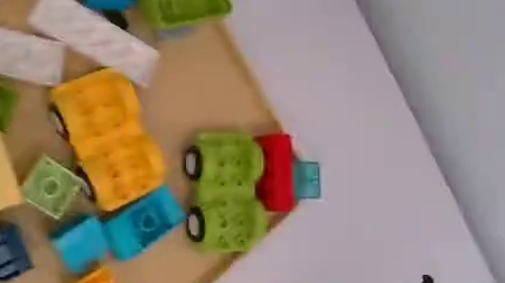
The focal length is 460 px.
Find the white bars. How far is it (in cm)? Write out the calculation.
Location: (92, 35)
Endpoints: (35, 3), (153, 68)
Size in pixels = √((153 − 35)² + (68 − 3)²) = 135 px
Real size ≈ 9.8 cm
Distance = focal length × real size / size in pixels = 460 × 9.8 / 135 = 33.4 cm
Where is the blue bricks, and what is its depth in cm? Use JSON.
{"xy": [144, 222], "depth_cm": 34.2}
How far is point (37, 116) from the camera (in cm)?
33.3
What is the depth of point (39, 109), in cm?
33.4
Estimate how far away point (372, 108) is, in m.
0.48
